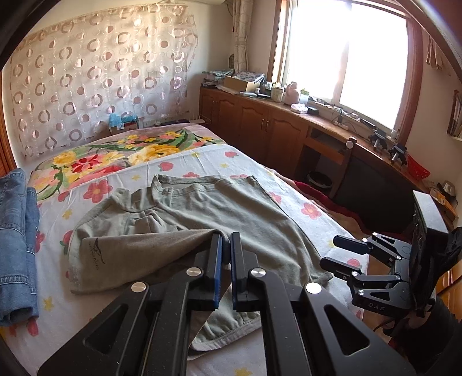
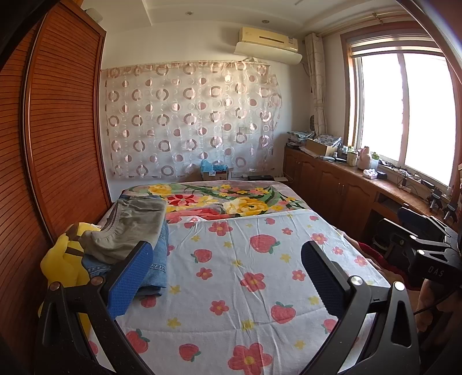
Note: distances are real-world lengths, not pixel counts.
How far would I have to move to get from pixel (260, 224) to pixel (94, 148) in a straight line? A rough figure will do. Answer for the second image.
Just about 114 centimetres.
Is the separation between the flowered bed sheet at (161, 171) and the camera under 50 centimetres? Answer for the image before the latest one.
Yes
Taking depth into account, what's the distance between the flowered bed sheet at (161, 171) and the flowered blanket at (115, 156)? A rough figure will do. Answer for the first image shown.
Around 73 centimetres, point to point.
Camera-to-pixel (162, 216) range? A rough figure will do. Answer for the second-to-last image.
Around 25 centimetres.
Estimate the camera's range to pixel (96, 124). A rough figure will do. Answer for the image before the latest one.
Roughly 137 centimetres from the viewpoint.
